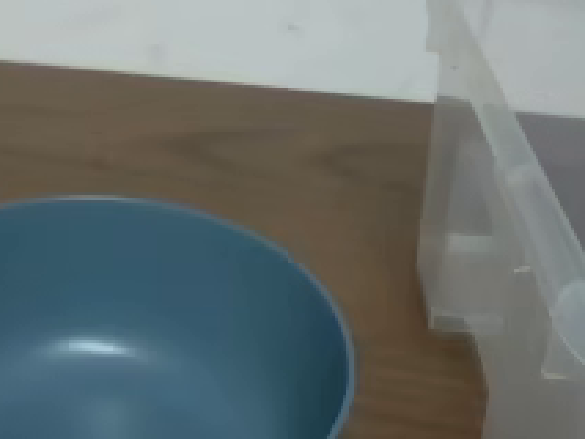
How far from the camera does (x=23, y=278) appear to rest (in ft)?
1.120

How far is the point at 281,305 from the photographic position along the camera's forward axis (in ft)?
1.054

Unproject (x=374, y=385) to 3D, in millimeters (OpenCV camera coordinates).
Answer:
(34, 69, 367)

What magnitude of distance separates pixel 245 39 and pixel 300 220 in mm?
177

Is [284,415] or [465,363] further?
[465,363]

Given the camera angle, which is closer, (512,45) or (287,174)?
(512,45)

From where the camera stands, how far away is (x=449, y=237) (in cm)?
37.7

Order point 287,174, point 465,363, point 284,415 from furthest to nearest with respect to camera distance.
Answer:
point 287,174, point 465,363, point 284,415

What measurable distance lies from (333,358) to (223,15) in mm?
352

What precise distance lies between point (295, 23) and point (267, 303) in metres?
0.308

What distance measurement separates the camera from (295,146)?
1.790 feet

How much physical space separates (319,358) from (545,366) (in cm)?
10.7

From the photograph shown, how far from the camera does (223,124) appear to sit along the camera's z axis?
1.828ft

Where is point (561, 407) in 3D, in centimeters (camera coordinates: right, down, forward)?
(6.5, 4.5, 21.3)

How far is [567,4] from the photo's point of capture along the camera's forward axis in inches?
15.71

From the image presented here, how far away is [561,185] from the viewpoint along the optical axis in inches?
17.51

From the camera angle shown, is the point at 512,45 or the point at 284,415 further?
the point at 512,45

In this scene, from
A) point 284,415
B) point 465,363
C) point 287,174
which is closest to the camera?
point 284,415

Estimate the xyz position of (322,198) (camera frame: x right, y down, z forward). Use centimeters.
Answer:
(1.7, -1.1, 49.3)

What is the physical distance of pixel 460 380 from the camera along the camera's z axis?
0.374 m

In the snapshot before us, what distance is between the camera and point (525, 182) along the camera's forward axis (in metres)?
0.247

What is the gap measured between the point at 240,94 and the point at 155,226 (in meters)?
0.269

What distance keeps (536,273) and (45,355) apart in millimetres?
208
